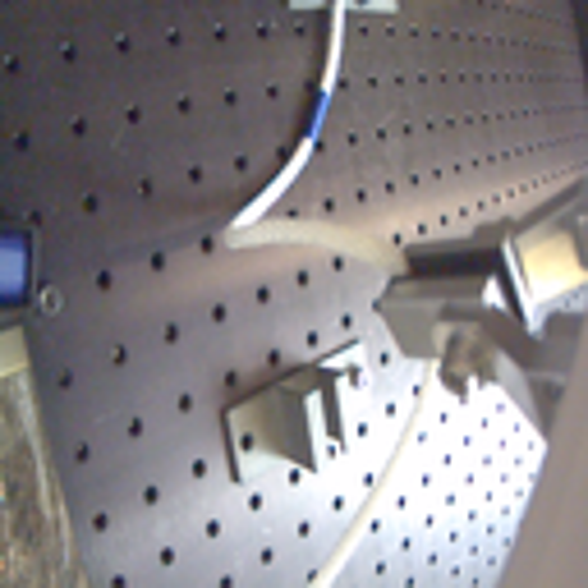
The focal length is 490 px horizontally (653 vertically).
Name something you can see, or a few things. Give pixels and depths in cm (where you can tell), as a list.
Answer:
- grey clip (300,411): 21.8 cm
- blue band (319,117)

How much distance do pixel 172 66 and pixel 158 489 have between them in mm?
142

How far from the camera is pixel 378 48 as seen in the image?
0.908 ft

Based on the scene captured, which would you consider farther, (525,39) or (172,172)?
(525,39)

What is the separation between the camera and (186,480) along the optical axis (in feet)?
0.685

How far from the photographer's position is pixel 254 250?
22.9cm

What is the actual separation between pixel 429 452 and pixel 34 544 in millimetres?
242

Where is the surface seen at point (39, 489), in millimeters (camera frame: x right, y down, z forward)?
(-99, 55, 162)

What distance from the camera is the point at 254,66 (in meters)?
0.227

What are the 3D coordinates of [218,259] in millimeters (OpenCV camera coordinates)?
(-36, -13, 218)

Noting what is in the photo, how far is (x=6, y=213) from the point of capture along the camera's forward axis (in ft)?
0.532

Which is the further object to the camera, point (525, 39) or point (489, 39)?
point (525, 39)

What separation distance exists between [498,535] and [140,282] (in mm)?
335

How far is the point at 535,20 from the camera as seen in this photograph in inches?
16.05

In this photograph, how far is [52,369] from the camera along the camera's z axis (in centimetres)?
17.5

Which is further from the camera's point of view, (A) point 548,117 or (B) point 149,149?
(A) point 548,117

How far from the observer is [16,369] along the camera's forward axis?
0.160 metres

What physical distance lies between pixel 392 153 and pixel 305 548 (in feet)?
0.589
